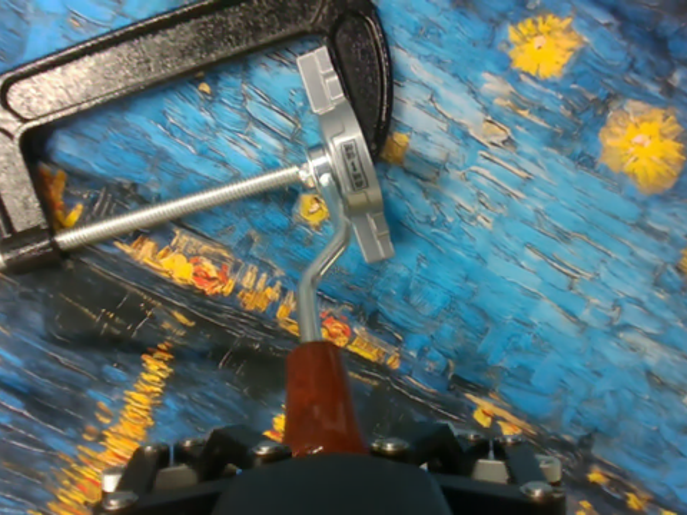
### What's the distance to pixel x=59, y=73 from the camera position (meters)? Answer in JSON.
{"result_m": 0.433}

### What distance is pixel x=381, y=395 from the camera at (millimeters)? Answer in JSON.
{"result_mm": 494}

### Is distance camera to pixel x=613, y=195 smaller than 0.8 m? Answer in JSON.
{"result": true}

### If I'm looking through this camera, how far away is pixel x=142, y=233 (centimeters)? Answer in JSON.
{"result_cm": 46.5}

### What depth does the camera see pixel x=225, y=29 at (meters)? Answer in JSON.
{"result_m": 0.432}

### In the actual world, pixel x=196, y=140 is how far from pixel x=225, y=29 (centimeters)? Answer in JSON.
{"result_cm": 7.8}

